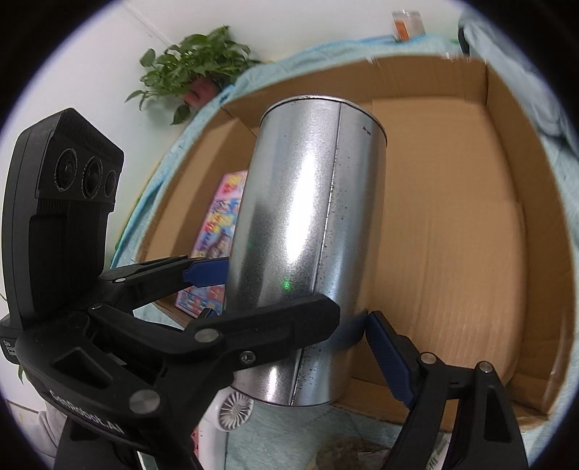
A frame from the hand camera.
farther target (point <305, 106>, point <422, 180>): Point <422, 180>
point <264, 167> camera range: 11.3 cm
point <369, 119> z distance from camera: 11.1 cm
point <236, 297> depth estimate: 10.6 cm
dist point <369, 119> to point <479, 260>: 14.7 cm
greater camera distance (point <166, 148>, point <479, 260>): Point <166, 148>
